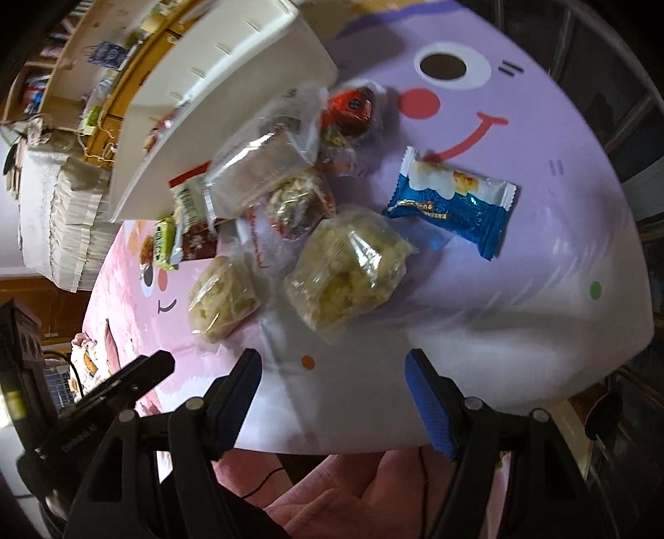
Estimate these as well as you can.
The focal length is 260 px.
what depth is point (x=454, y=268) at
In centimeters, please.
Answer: 15.4 cm
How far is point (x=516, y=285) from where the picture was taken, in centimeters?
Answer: 13.6 cm
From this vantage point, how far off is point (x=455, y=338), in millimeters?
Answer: 156 mm
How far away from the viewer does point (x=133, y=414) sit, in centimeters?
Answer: 6.5 cm
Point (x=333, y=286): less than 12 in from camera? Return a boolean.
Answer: true
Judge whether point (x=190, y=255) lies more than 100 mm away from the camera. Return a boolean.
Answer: true
